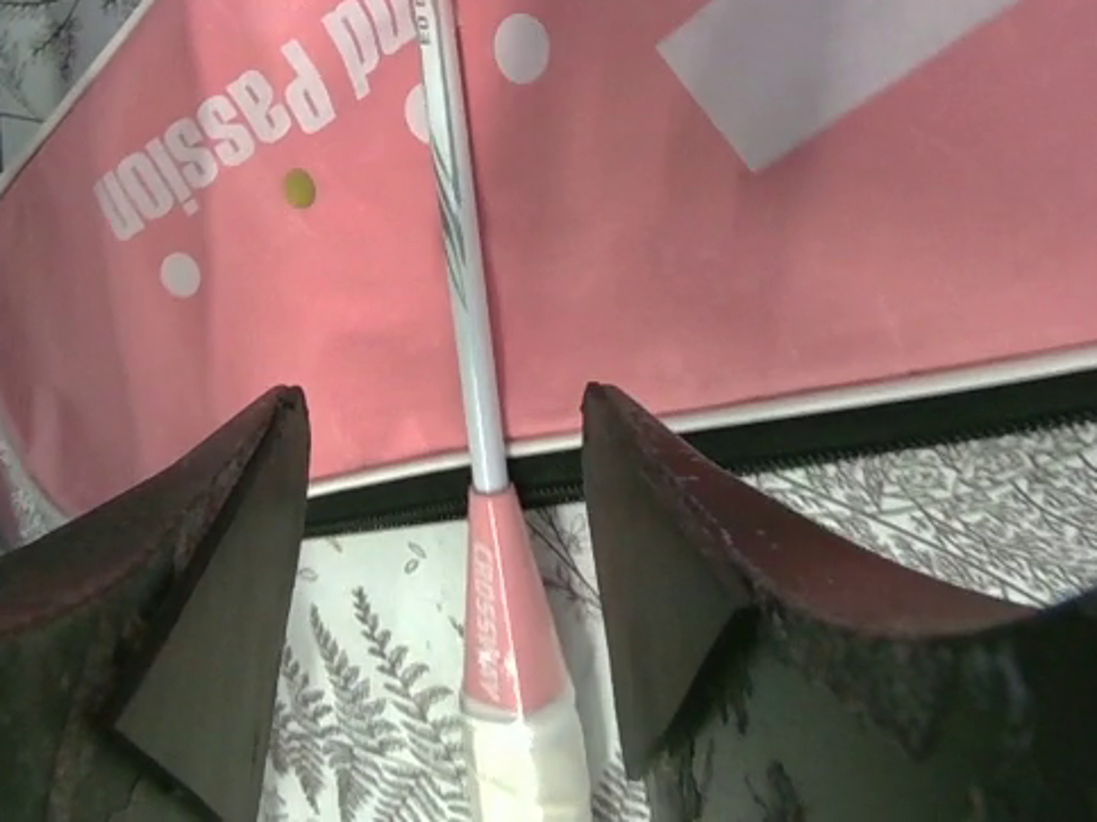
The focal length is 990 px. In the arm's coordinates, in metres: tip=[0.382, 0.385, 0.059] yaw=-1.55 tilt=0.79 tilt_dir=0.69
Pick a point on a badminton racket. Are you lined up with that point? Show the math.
Badminton racket: pixel (509, 618)
Going straight down, the gripper lands at: (558, 336)
Gap right in the picture ≈ -0.006 m
Gap up in the picture ≈ -0.059 m
Picture right, in the arm's axes = (cos(yaw), sin(yaw)) = (cos(-1.55), sin(-1.55)) = (0.021, -1.000)
Picture up, in the arm's axes = (-sin(yaw), cos(yaw)) = (1.000, 0.021)
Move = gap right × picture right + gap up × picture up = -0.006 × (0.021, -1.000) + (-0.059) × (1.000, 0.021) = (-0.059, 0.005) m
New position = tip + move = (0.382, 0.385) + (-0.059, 0.005) = (0.323, 0.390) m
Length of the move = √((-0.059)² + 0.005²) = 0.059 m
Lined up (within 0.02 m)? 0.059 ≥ 0.02, so no
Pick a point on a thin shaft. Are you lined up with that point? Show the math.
Thin shaft: pixel (446, 187)
Going straight down, the gripper lands at: (558, 336)
Gap right in the picture ≈ -0.022 m
Gap up in the picture ≈ 0.026 m
Picture right, in the arm's axes = (cos(yaw), sin(yaw)) = (cos(-1.55), sin(-1.55)) = (0.021, -1.000)
Picture up, in the arm's axes = (-sin(yaw), cos(yaw)) = (1.000, 0.021)
Move = gap right × picture right + gap up × picture up = -0.022 × (0.021, -1.000) + 0.026 × (1.000, 0.021) = (0.026, 0.023) m
New position = tip + move = (0.382, 0.385) + (0.026, 0.023) = (0.408, 0.408) m
Length of the move = √(0.026² + 0.023²) = 0.035 m
Lined up (within 0.02 m)? 0.035 ≥ 0.02, so no
